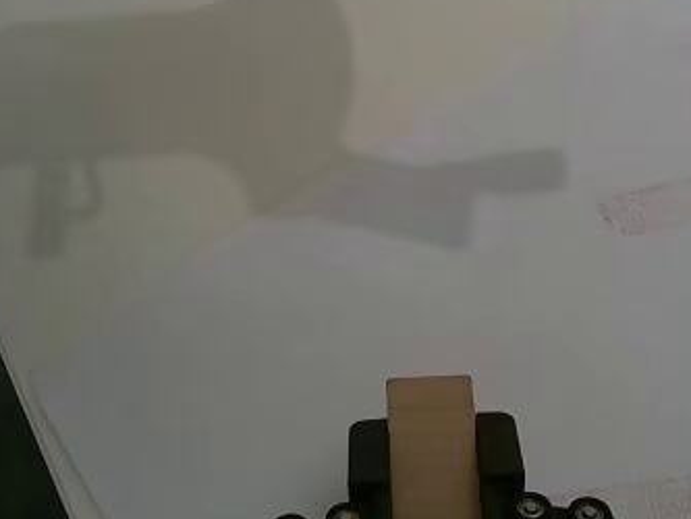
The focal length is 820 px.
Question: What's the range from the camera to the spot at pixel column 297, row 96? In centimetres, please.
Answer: 23.7

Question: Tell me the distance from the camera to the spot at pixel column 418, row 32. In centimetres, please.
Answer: 24.3

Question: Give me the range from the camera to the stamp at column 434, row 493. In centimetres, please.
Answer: 16.0

